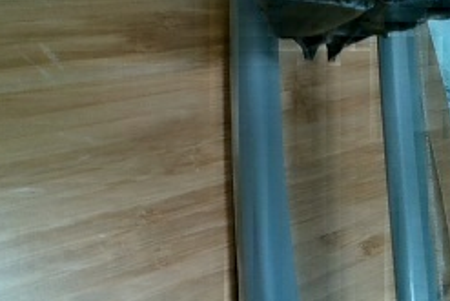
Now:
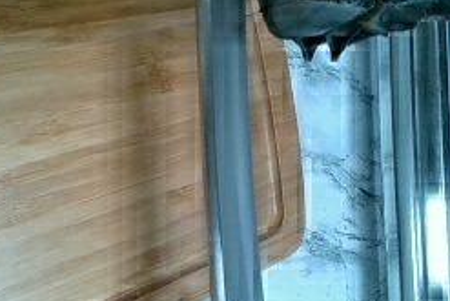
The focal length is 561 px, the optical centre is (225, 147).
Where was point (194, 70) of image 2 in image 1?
[339, 98]
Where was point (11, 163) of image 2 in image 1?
[155, 196]
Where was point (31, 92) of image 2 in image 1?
[175, 116]
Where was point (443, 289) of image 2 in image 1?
out of view
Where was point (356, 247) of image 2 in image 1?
out of view
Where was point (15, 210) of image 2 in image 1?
[158, 252]
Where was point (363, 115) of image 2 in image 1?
out of view
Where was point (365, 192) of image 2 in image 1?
out of view
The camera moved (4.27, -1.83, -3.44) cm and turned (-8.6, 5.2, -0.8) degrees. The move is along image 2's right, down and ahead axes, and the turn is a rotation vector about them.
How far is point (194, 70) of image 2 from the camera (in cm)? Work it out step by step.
Match in image 1: (339, 98)
Lens distortion: small
Without the rotation = (339, 98) rotated by (8.6, -5.2, 0.8) degrees = (290, 14)
Disparity in x = 290 − 194 = 96 px
Pixels from centre = 290 − 225 = 65 px
Depth = (focal length × move right − pixels from centre × move ahead) ÷ disparity = (561 × 4.27 − 65 × (-3.44)) ÷ 96 = (2395.47 − (-223.6)) ÷ 96 = 2619.07 ÷ 96 = 27.3 cm
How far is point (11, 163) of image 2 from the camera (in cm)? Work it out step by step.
Match in image 1: (155, 196)
Lens distortion: small
Without the rotation = (155, 196) rotated by (8.6, -5.2, 0.8) degrees = (103, 110)
Disparity in x = 103 − 11 = 92 px
Pixels from centre = 103 − 225 = -122 px
Depth = (focal length × move right − pixels from centre × move ahead) ÷ disparity = (561 × 4.27 − (-122) × (-3.44)) ÷ 92 = (2395.47 − 419.68) ÷ 92 = 1975.79 ÷ 92 = 21.5 cm
